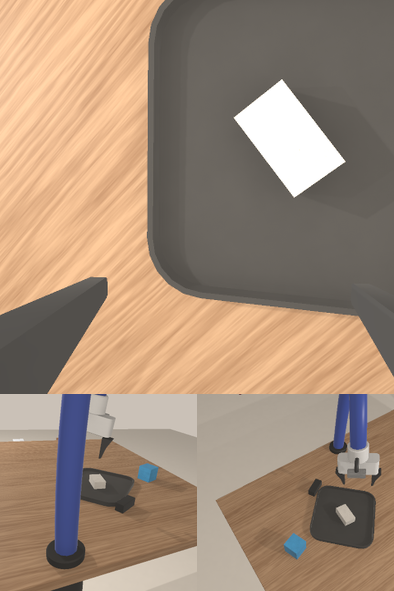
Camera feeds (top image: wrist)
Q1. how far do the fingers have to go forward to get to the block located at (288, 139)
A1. 0.107 m

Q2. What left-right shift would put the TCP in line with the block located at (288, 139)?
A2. right 0.044 m

